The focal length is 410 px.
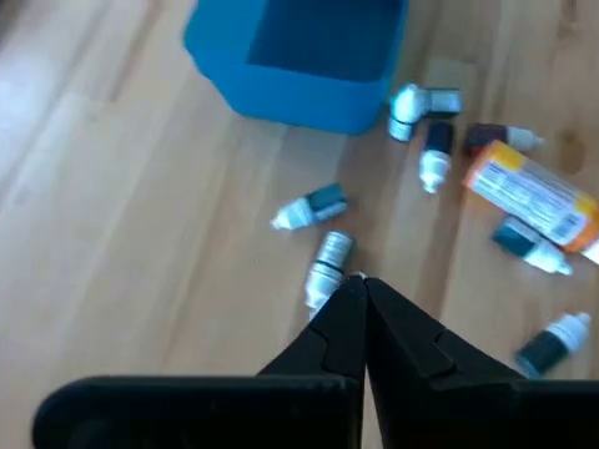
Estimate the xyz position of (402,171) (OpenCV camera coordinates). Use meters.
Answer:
(0.071, -0.036, 0.272)

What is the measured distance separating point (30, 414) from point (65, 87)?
0.768ft

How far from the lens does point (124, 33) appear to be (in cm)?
34.0

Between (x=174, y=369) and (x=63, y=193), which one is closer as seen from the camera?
(x=174, y=369)

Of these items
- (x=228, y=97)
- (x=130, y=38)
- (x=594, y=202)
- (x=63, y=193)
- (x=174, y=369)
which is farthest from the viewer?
(x=130, y=38)

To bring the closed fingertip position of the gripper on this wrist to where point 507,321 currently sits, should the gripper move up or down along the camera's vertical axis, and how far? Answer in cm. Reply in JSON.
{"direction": "down", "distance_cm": 3.8}

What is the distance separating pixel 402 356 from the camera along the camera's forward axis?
0.224 ft

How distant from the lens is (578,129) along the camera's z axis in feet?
0.87

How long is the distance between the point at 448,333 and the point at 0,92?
1.276 ft

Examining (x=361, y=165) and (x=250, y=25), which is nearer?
(x=361, y=165)

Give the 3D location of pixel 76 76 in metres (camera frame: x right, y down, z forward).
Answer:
(-0.174, -0.116, 0.331)

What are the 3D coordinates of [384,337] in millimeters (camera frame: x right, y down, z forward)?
(17, 22, 78)

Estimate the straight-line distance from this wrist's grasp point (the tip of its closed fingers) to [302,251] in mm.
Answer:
156

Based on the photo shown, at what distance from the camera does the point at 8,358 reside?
10.41 inches

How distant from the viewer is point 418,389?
61mm

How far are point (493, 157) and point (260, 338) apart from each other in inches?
6.97

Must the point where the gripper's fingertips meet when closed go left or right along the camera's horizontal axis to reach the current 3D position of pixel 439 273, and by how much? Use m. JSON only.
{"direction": "right", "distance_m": 0.069}

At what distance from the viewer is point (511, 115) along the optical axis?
0.28 m

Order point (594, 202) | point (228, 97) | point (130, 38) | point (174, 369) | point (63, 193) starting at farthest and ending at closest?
point (130, 38), point (63, 193), point (228, 97), point (174, 369), point (594, 202)

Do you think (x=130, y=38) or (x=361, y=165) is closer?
(x=361, y=165)

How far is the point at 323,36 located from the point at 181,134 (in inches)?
5.22

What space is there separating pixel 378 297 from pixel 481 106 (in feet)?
0.80

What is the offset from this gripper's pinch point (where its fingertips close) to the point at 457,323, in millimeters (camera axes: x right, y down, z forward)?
(76, 40, 128)

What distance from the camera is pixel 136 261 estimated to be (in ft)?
0.90

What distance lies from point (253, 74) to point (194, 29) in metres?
0.05

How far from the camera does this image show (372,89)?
0.22 m

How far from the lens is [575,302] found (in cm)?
23.1
